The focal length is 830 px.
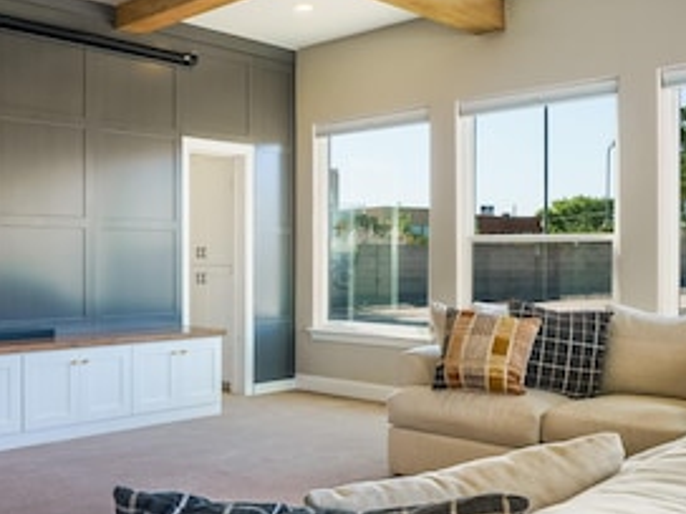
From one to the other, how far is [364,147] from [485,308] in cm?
262

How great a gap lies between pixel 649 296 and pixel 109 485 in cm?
335

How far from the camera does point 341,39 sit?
6.76 meters

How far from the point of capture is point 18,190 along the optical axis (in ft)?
17.0

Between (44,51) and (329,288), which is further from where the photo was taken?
(329,288)

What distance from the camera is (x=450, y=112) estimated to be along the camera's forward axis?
20.0 feet

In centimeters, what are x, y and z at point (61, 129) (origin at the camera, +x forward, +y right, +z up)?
(542, -192, 87)

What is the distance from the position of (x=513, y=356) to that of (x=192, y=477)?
67.7 inches

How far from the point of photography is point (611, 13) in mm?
5343

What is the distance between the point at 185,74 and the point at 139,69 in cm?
42

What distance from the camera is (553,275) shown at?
5.76 m

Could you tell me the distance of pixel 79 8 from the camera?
5.49 meters

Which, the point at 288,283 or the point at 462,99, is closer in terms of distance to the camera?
the point at 462,99

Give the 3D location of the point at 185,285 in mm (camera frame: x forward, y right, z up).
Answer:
(6251, -1231, -224)

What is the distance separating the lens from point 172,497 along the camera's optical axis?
1048 millimetres

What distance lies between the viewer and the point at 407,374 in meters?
4.51

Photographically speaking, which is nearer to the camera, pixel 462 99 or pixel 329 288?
pixel 462 99

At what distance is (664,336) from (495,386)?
82 cm

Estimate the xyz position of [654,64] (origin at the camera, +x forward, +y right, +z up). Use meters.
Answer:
(5.20, 1.80, 1.14)

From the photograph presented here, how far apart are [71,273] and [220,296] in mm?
1825

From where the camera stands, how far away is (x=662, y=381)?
4089 millimetres
